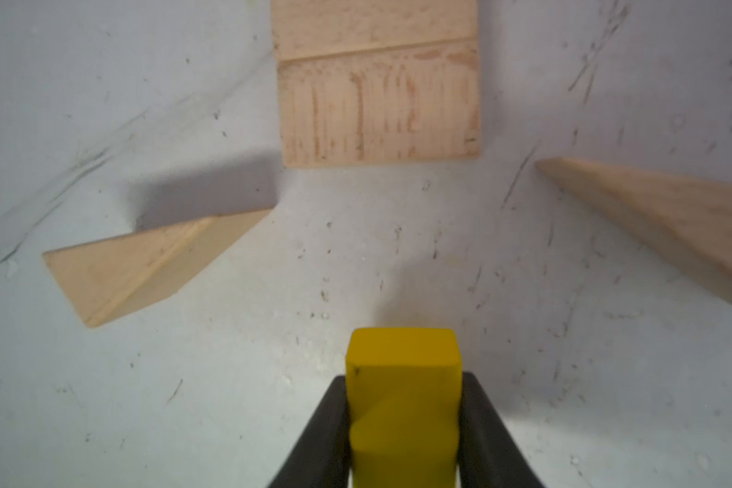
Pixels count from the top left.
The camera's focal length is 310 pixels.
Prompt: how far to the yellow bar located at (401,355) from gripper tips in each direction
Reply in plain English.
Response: I'd say 0 cm left, 2 cm up and 1 cm back.

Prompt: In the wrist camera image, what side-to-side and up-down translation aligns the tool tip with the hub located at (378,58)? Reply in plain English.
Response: Shift it 1 cm left and 9 cm up.

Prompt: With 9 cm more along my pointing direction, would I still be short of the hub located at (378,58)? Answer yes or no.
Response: no

